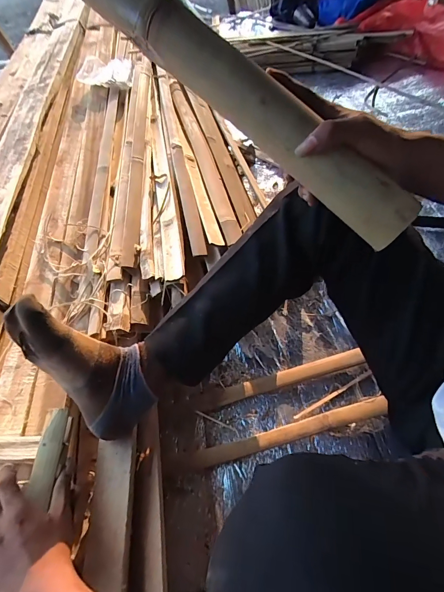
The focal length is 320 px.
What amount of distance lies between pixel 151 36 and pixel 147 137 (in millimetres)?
465

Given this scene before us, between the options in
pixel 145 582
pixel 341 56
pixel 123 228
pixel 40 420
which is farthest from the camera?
pixel 341 56

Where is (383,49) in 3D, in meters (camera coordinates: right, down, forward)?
(0.509, -0.781, 0.966)

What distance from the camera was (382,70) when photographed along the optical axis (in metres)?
0.936

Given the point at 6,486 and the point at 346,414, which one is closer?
the point at 6,486

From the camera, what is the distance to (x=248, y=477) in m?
0.533

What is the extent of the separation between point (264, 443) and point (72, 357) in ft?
1.113

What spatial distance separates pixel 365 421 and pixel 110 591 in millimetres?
419

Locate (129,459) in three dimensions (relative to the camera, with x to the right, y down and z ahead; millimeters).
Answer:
(-130, 227, 462)

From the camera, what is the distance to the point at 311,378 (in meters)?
0.589

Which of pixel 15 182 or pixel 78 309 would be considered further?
pixel 15 182

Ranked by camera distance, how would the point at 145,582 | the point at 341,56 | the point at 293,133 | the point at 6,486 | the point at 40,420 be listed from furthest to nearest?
the point at 341,56 > the point at 40,420 > the point at 145,582 > the point at 6,486 > the point at 293,133

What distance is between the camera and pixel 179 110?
2.614 feet

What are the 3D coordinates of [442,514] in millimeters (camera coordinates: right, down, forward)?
(124, 122, 191)

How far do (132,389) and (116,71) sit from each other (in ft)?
3.005

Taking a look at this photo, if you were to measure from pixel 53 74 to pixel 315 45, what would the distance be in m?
0.835

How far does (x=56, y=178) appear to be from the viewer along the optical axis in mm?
691

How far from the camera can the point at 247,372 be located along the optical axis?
60.9 centimetres

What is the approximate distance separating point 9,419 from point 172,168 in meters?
0.530

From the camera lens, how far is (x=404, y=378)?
45.0cm

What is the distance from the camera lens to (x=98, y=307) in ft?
1.711

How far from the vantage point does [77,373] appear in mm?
401

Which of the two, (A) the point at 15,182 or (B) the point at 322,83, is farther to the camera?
(B) the point at 322,83
